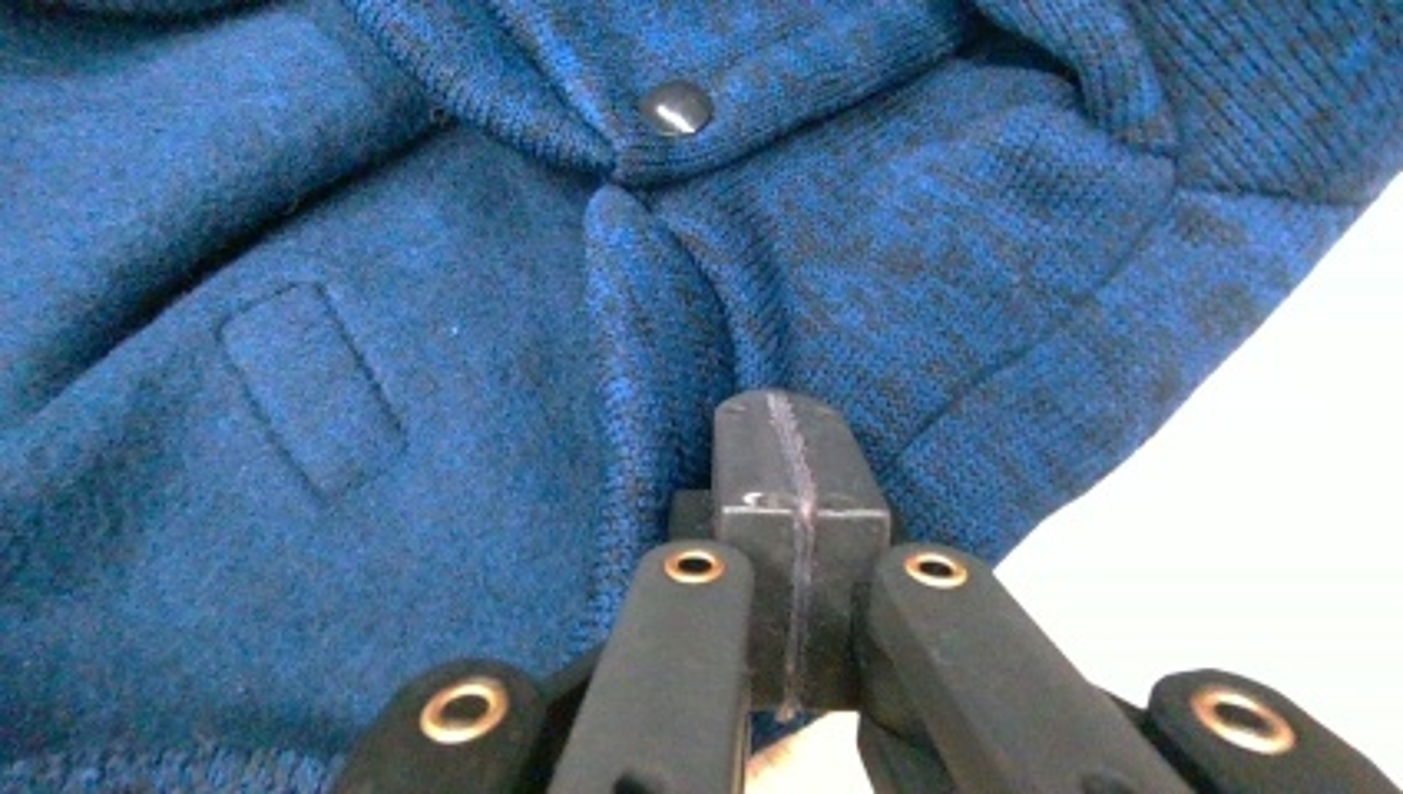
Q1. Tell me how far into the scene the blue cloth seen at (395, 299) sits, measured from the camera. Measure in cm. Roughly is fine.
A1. The blue cloth seen at (395, 299) sits about 13 cm away.

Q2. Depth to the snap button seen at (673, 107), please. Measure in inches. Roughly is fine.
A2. Close to 5 in.

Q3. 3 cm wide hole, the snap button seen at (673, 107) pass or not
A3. yes

